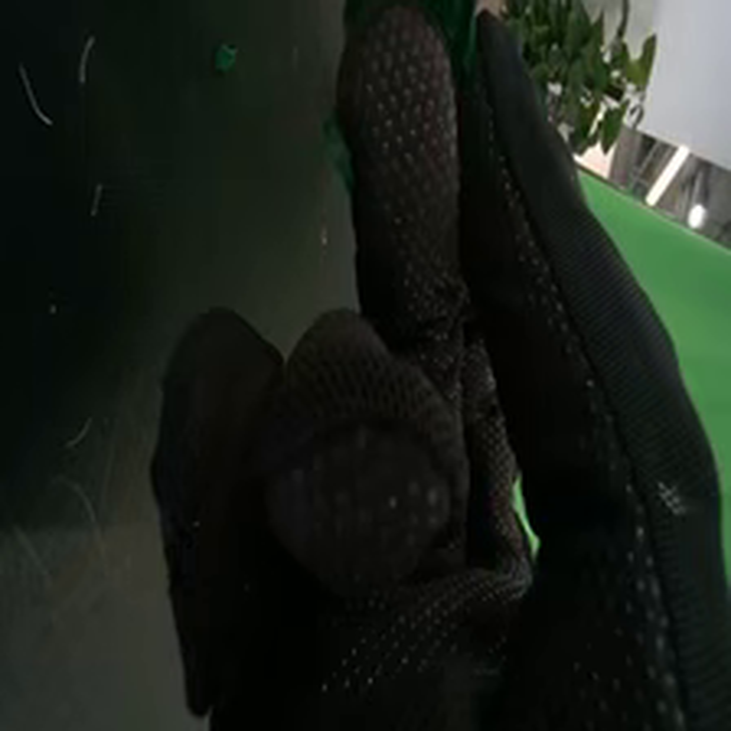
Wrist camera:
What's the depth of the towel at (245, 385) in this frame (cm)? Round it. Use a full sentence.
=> I can't see the towel here.
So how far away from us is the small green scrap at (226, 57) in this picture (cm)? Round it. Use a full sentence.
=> The small green scrap at (226, 57) has a depth from the camera of 11 cm.
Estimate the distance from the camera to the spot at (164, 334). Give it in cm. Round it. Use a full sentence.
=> The image puts the spot at (164, 334) at a depth of 11 cm.
